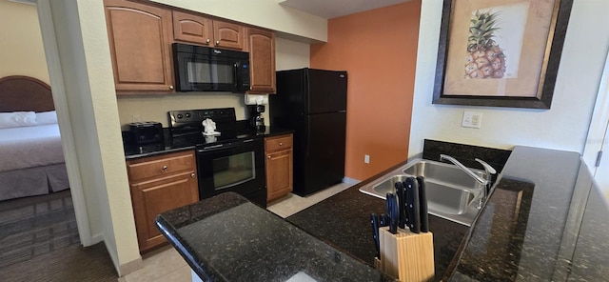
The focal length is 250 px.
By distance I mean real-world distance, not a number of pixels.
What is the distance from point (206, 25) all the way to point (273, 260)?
90.0 inches

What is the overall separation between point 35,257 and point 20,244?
328 millimetres

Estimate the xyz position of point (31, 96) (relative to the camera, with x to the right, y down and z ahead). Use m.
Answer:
(-4.62, -0.75, 4.24)

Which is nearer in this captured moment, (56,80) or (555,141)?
(555,141)

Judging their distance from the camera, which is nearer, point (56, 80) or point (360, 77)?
point (56, 80)

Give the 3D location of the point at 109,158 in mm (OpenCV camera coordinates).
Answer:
(-1237, 112, 1592)

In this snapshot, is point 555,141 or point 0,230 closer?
point 555,141

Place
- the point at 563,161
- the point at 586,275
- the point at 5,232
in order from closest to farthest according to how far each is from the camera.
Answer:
the point at 586,275 → the point at 563,161 → the point at 5,232

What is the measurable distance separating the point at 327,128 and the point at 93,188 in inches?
92.9

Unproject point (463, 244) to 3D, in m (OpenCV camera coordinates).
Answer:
(0.40, 0.26, 0.62)

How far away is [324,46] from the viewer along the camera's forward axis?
11.3 feet

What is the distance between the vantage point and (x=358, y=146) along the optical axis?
3375 millimetres

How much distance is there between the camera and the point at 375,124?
10.3 ft

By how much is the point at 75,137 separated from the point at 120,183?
0.72 m

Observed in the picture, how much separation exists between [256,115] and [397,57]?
1756 mm

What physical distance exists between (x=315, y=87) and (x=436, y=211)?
2110 mm

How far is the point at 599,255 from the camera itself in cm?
54

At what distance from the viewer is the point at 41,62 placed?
4293 mm

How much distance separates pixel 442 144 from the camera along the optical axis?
172 cm

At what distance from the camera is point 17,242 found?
2164mm

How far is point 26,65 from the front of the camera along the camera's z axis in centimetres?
417

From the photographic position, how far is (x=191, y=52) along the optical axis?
2.14 meters

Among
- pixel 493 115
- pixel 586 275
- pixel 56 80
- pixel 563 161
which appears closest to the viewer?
pixel 586 275
